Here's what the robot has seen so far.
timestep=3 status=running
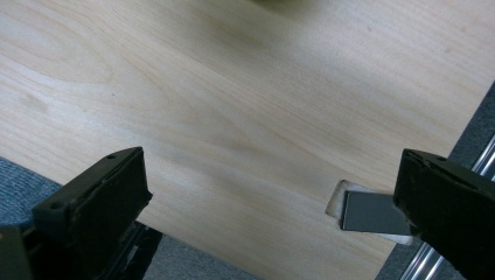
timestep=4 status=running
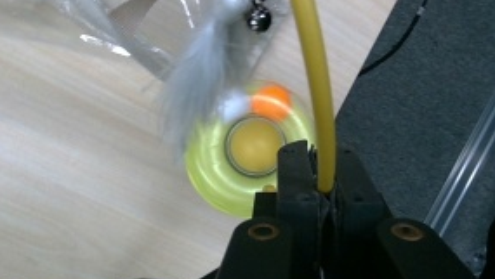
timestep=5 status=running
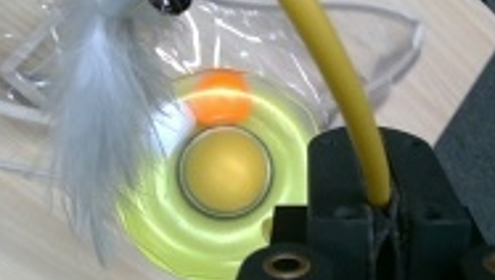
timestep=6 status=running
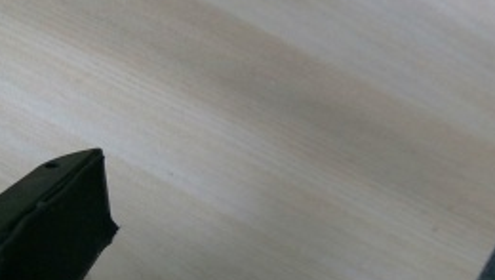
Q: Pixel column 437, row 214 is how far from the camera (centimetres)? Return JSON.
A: {"result_cm": 18.0}
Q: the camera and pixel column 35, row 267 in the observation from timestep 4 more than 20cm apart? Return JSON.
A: {"result": true}
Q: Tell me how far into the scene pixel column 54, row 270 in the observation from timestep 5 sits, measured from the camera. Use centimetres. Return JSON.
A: {"result_cm": 48.0}
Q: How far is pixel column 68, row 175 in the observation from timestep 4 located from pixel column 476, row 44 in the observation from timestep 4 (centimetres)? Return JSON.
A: {"result_cm": 119.5}
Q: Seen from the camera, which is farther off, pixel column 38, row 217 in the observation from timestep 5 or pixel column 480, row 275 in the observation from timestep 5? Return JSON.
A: {"result": "pixel column 38, row 217 in the observation from timestep 5"}
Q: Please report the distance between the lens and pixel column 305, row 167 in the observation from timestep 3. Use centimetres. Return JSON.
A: {"result_cm": 12.7}
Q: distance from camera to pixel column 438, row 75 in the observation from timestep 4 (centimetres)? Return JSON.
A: {"result_cm": 110.3}
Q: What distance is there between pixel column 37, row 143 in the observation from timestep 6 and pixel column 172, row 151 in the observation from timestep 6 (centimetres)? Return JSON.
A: {"result_cm": 6.4}
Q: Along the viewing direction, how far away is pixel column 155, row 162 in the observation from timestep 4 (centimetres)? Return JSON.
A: {"result_cm": 37.0}
